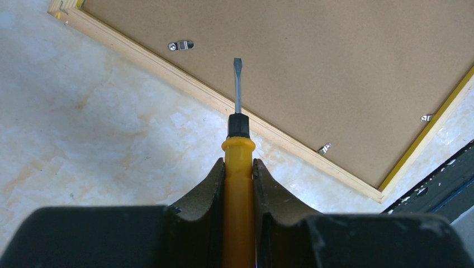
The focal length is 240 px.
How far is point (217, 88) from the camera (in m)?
0.249
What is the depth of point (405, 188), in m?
0.376
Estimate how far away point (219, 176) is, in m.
0.116
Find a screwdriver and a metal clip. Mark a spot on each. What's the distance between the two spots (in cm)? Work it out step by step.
Screwdriver: pixel (237, 145), depth ~ 13.1 cm
Metal clip: pixel (183, 44), depth ~ 22.7 cm
Offset across the image ~ 10.4 cm
Depth offset = 22.7 - 13.1 = 9.6 cm
Total distance = sqrt(offset across the image**2 + depth offset**2) = sqrt(10.4**2 + 9.6**2) = 14.2 cm
